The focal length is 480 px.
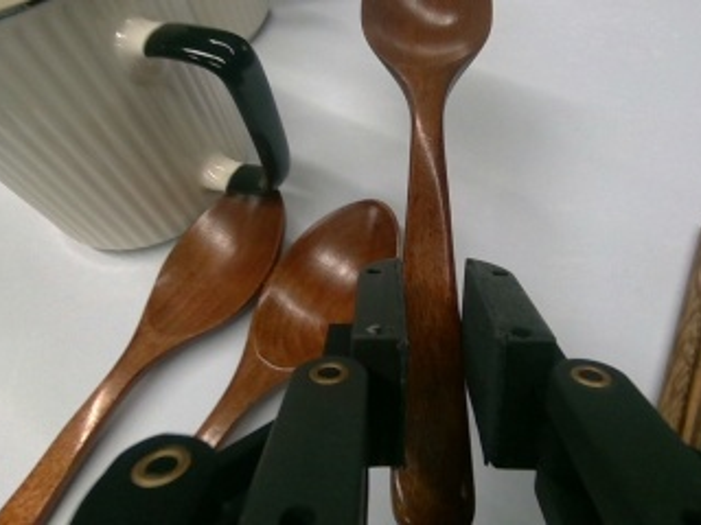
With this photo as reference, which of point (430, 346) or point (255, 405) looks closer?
point (430, 346)

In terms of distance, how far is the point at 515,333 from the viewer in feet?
0.236

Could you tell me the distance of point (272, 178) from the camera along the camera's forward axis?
16.3 cm

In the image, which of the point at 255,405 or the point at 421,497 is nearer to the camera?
the point at 421,497

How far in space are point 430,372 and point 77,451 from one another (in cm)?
12.1

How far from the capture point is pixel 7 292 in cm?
20.0

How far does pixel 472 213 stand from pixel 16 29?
14.7 centimetres

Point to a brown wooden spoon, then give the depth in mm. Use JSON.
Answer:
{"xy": [426, 141], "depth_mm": 116}

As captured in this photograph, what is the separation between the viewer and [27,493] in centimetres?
14.7

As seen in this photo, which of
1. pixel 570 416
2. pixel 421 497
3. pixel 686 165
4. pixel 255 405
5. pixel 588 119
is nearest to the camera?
pixel 570 416

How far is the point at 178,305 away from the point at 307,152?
8.8cm

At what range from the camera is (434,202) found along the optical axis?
0.358 feet

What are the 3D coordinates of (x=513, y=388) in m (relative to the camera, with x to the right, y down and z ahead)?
(0.025, 0.019, 0.070)

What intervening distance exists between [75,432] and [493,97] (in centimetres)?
20.9

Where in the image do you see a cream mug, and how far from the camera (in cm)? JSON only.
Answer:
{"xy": [62, 121], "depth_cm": 14.0}

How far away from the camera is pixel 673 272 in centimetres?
15.7

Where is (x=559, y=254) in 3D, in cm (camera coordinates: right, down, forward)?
(7.6, -0.3, 16.8)

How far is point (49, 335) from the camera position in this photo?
186mm

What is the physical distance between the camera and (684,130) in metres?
0.189
